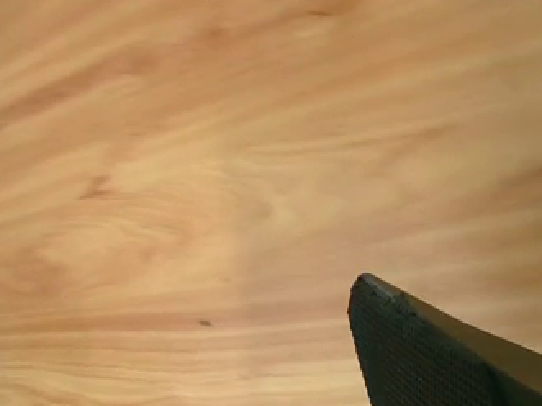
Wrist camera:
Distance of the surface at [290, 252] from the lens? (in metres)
Around 0.284 metres
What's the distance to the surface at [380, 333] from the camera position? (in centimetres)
Around 13.7 centimetres
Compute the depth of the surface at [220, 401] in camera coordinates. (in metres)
Around 0.302 metres
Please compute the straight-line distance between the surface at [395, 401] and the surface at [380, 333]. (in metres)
Around 0.015 metres
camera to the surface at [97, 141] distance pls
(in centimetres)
Around 34.6 centimetres
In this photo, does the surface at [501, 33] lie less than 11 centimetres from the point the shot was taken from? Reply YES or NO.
NO
